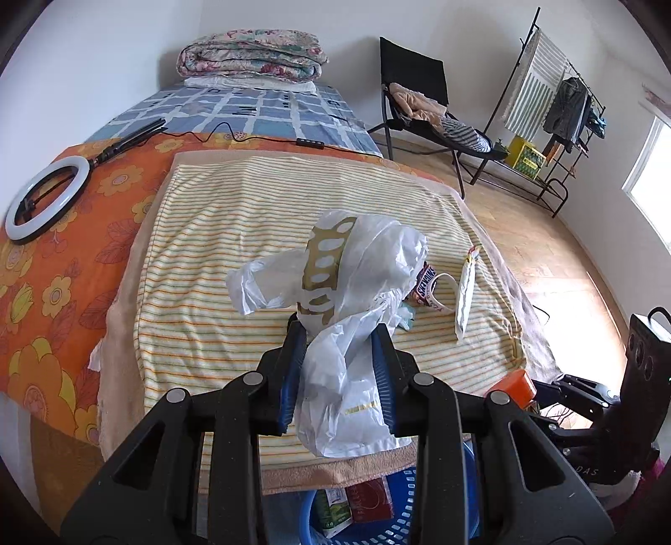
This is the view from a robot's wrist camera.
farther object (the spot at 136,306 | the spot at 414,75)	the spot at 414,75
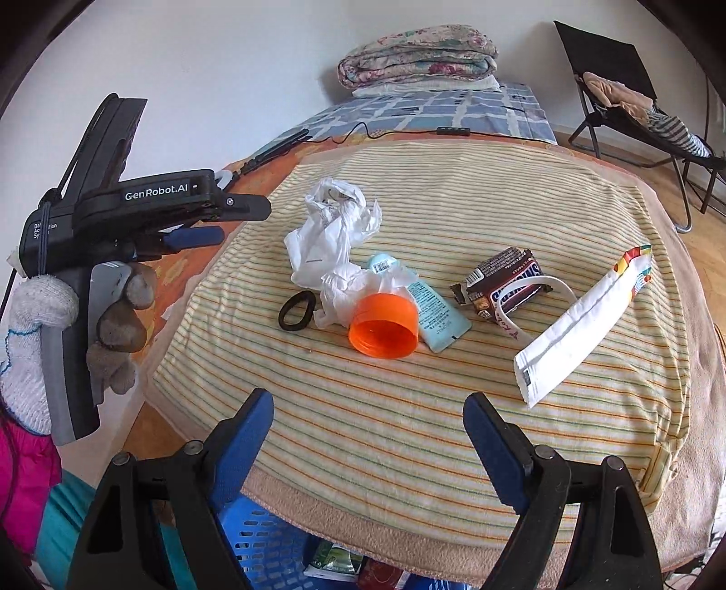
farther object (the spot at 330,380 | the spot at 286,287)	the spot at 286,287
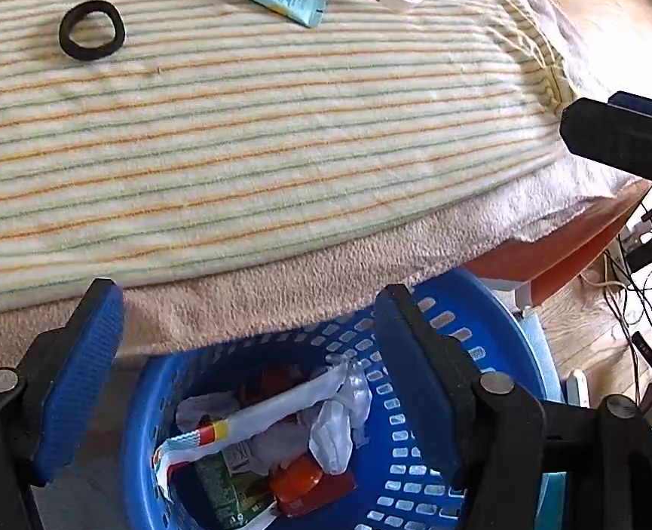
farther object (the spot at 151,282 | the spot at 442,159)	the spot at 442,159
